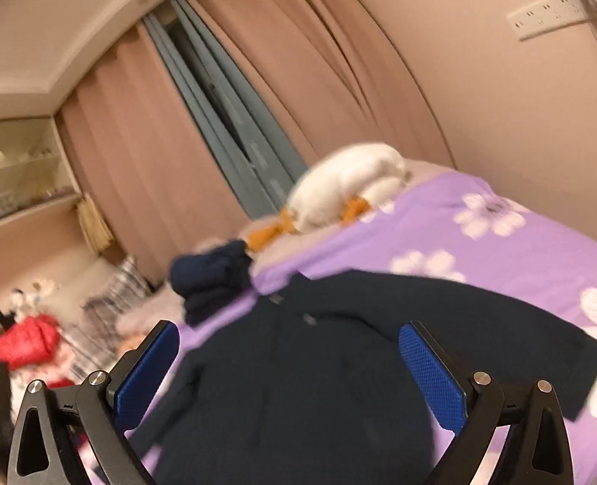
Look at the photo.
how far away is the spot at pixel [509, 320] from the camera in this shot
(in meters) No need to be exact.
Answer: 0.25 m.
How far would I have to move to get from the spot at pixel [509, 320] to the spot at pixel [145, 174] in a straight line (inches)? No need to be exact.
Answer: 74 in.
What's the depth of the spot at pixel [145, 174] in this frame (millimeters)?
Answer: 1502 mm.
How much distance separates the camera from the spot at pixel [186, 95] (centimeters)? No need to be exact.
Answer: 133 cm.
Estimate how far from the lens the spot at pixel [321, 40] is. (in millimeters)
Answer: 1188 mm.
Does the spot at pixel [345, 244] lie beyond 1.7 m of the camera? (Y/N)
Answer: N.
